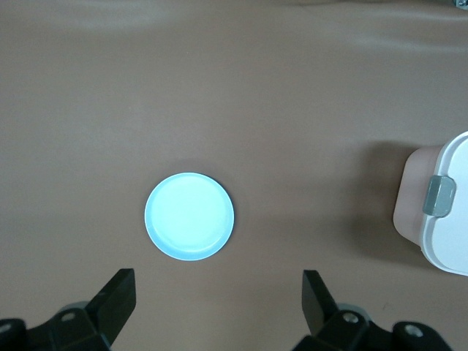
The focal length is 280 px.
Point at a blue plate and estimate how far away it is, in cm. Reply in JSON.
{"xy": [189, 211], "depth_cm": 60.4}
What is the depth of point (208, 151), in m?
0.60
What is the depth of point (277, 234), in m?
0.61
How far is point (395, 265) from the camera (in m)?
0.62
